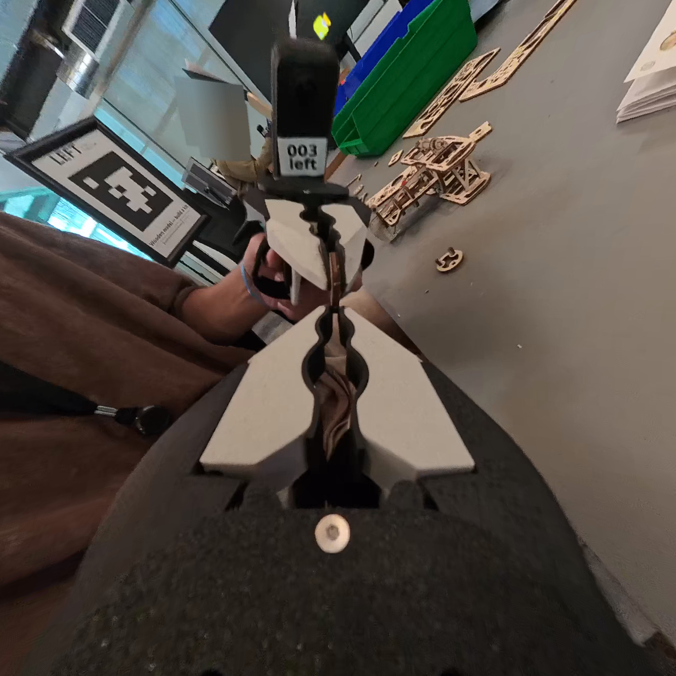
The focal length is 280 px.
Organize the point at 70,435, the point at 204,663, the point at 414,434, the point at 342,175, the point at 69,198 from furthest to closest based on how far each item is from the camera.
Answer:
the point at 342,175 > the point at 69,198 > the point at 70,435 > the point at 414,434 > the point at 204,663

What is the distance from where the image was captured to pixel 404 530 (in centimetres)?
5.0

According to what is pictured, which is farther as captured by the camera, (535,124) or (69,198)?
(69,198)

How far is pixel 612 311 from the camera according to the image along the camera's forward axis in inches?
6.12

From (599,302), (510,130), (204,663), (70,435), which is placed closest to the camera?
(204,663)

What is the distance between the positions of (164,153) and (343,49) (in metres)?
3.090

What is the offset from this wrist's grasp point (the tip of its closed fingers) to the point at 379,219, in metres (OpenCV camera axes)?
(0.053, -0.133, 0.202)

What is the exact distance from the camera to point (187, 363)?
1.021ft

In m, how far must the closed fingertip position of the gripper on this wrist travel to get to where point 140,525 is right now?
0.117

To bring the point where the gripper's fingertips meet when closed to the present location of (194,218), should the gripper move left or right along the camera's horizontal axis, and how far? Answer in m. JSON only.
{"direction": "left", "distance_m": 0.392}

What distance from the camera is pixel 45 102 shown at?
360.6 cm

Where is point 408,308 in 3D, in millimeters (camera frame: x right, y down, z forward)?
(70, -29, 280)

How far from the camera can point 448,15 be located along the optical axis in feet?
1.691

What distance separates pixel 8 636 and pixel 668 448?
33.2 centimetres

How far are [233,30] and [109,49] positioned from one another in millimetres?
1543

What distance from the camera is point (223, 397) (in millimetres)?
82

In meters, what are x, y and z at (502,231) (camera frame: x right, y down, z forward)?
(0.142, -0.092, 0.246)

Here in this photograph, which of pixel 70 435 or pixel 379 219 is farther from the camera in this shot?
pixel 379 219

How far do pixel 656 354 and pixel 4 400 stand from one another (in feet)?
1.307

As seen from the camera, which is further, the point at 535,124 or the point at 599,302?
the point at 535,124

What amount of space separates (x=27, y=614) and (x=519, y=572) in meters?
0.260

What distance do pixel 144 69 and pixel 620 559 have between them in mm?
6028

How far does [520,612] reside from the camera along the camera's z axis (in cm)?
4.1

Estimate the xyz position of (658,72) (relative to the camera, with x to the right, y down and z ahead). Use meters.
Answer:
(0.228, -0.189, 0.202)

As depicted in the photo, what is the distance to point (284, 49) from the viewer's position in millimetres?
176

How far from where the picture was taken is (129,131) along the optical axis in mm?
4217

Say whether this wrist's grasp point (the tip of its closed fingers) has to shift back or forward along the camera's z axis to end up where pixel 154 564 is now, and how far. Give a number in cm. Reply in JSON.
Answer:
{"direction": "back", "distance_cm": 10.6}
